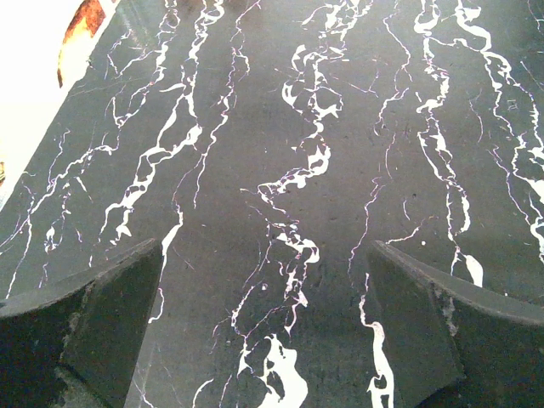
**Question:** Quick sanity check: the spot at pixel column 458, row 79 more than 50 cm out from the camera?
**Answer:** no

**Question:** which one is more distant the spot at pixel column 383, row 213 or the spot at pixel column 319, row 51
**Answer:** the spot at pixel column 319, row 51

**Question:** Is the spot at pixel column 25, row 172 farther from the camera than the spot at pixel column 466, row 177?
**Answer:** yes

